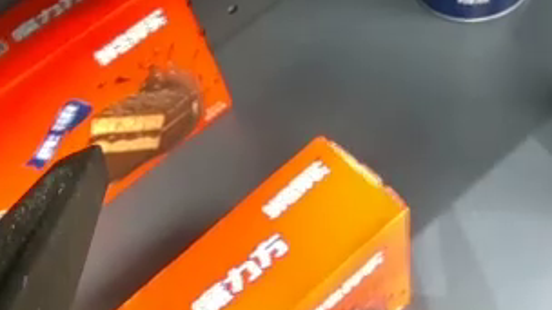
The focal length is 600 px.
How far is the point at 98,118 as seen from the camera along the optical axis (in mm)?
272

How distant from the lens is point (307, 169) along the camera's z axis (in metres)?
0.19

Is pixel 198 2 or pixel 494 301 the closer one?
pixel 494 301

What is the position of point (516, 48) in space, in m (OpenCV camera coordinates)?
(0.129, -0.057, 0.319)

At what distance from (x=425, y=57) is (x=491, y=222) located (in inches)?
3.98

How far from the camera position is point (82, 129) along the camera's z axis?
0.886ft

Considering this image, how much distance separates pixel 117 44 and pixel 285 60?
0.366ft

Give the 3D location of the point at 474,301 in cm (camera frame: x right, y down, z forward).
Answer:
(8.8, 6.5, 25.5)

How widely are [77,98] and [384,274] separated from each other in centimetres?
14.9

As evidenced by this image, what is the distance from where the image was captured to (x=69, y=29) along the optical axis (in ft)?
0.79

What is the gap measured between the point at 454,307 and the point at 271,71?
161 millimetres

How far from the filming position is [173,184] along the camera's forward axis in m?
0.31

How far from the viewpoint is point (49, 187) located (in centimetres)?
11.0

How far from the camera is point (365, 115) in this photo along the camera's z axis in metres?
0.31

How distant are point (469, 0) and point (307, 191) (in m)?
0.18

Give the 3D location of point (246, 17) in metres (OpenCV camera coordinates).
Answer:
(-0.017, -0.079, 0.350)

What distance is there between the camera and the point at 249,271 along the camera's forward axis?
0.18 meters

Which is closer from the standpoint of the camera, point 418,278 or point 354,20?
point 418,278

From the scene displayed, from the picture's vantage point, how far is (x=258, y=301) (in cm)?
17.1

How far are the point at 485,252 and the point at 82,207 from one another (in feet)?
0.67
